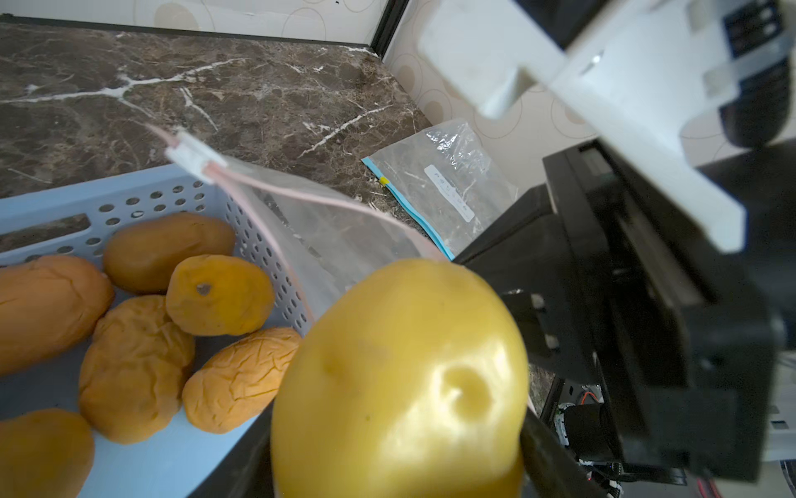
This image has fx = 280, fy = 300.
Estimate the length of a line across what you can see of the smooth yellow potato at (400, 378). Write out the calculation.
Physical size ≈ 6.1 cm
Opposite edges: (283, 378), (528, 378)
Apparent size = 528 − 283 = 245 px
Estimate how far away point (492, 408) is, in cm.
6.4
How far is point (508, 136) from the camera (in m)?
0.611
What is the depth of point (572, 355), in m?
0.103
